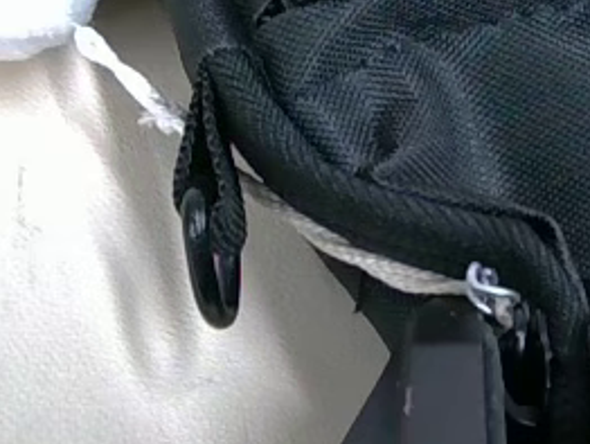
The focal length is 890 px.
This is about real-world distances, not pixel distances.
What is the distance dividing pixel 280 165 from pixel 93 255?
54 mm

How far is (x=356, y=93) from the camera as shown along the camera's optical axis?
3.73 inches

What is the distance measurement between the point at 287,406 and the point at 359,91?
5.5 cm

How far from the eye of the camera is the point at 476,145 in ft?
0.31

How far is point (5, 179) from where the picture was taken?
0.452 ft

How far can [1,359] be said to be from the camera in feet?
0.43

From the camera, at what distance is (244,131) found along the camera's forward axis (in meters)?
0.09

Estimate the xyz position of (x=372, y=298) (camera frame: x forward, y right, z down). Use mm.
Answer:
(96, 9, 8)

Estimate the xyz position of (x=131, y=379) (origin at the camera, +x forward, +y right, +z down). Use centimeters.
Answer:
(13.1, -2.3, 2.2)

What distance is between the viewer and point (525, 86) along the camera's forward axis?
97 mm

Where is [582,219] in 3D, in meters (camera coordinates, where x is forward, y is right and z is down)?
(0.093, 0.031, 0.000)

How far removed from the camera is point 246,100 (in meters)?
0.09

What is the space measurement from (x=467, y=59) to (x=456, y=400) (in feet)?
0.14

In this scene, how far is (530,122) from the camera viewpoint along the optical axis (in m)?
0.10

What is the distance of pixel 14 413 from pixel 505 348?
0.249ft

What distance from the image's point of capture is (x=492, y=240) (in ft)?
0.26
